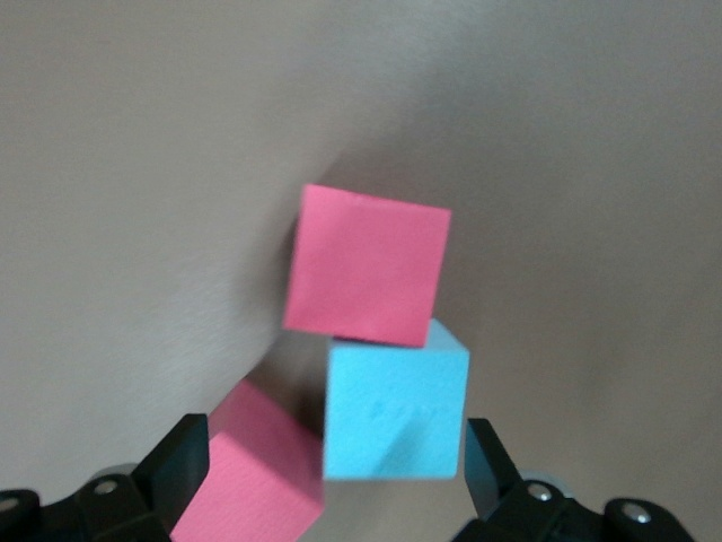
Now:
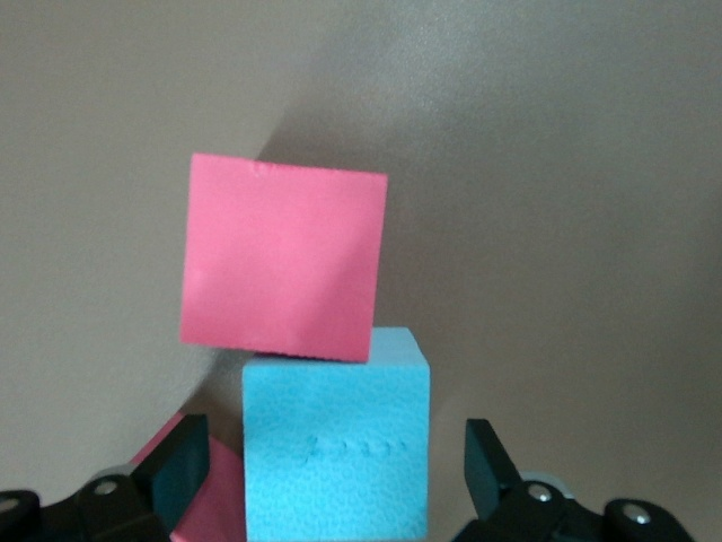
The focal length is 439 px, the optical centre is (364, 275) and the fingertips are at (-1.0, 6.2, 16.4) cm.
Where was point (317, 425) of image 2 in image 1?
[383, 392]
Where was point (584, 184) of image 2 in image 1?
[580, 213]
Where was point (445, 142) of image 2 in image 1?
[473, 173]
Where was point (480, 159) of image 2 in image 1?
[500, 188]
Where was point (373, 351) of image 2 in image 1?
[428, 340]
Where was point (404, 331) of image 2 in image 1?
[437, 322]
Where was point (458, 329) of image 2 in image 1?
[474, 321]
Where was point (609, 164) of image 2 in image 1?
[600, 198]
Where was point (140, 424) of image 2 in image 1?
[208, 388]
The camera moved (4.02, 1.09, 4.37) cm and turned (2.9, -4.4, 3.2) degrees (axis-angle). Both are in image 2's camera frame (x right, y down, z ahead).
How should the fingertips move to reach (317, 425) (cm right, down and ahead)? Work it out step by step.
Match in image 1: (383, 392)
Lens distortion: small
Without the rotation = (383, 392) rotated by (-2.9, 4.4, -3.2) degrees = (425, 415)
Parallax in x = 425 - 317 = 108 px
Pixels from centre = 425 - 364 = 61 px
Depth = (focal length × move right - pixels from centre × move ahead) / parallax = (439 × 4.02 - 61 × 4.37) / 108 = (1764.78 - 266.57) / 108 = 1498.21 / 108 = 13.9 cm
Right of the camera = (x - centre x) × depth / focal length = (317 - 364) × 13.9 / 439 = -1.5 cm
Down from the camera = (y - centre y) × depth / focal length = (425 - 275) × 13.9 / 439 = 4.7 cm
From the fingertips = (right, down, depth) - fingertips = (-1.5, 4.7, 13.9) - (-1.0, 6.2, 16.4) = (-0.5, -1.5, -2.5) cm
Is that point where the fingertips would close? maybe
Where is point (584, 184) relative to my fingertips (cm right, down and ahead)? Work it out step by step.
Match in image 1: (580, 213)
Lens distortion: small
Without the rotation = (580, 213) rotated by (-2.9, 4.4, -3.2) degrees = (619, 220)
Parallax in y = 220 - 184 = 36 px
Pixels from centre = 220 - 275 = -55 px
Depth = (focal length × move down - pixels from centre × move ahead) / parallax = (439 × 1.09 - (-55) × 4.37) / 36 = (478.51 - (-240.35)) / 36 = 718.86 / 36 = 20.0 cm
Right of the camera = (x - centre x) × depth / focal length = (584 - 364) × 20.0 / 439 = 10.0 cm
Down from the camera = (y - centre y) × depth / focal length = (184 - 275) × 20.0 / 439 = -4.1 cm
From the fingertips = (right, down, depth) - fingertips = (10.0, -4.1, 20.0) - (-1.0, 6.2, 16.4) = (11.0, -10.3, 3.6) cm
Is that point where the fingertips would close? no
